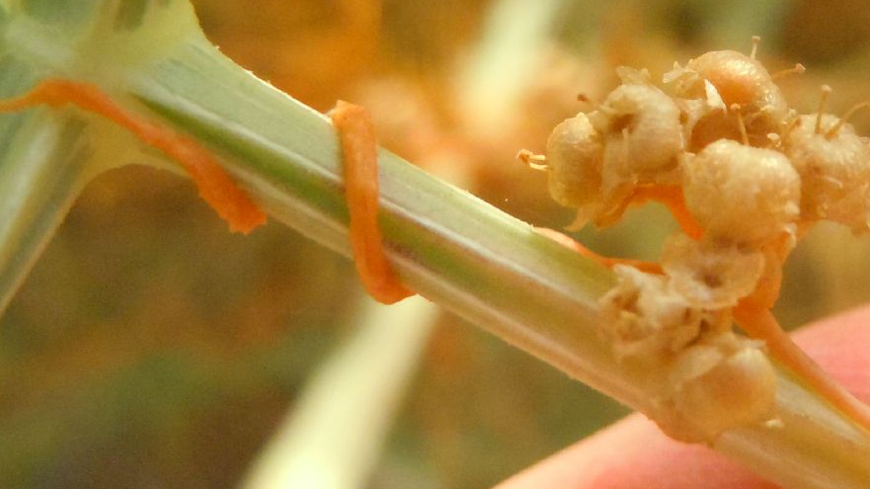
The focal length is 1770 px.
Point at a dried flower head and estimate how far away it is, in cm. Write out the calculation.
Pixel: (718, 213)
Edge pixels: (689, 438), (727, 50)
Span in pixels = √((727 - 689)² + (438 - 50)²) = 390 px
Physical span ≈ 1.0 cm
Distance from the camera = focal length × physical span / span in pixels = 1770 × 1.0 / 390 = 4.5 cm
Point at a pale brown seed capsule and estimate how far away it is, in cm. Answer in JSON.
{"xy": [843, 175], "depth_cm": 4.6}
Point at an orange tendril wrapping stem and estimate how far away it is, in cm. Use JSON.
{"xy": [364, 203], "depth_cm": 4.6}
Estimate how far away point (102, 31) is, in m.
0.046
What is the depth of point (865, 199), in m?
0.047
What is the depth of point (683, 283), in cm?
4.5
